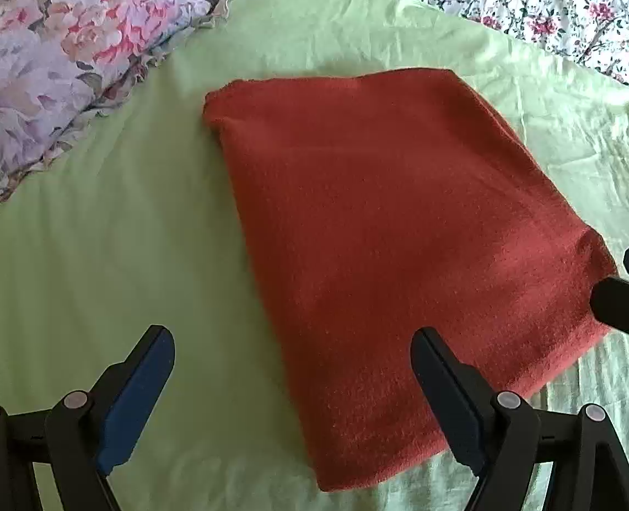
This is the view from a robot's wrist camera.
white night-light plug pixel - Not in frame.
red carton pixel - Not in frame.
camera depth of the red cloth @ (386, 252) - 18 centimeters.
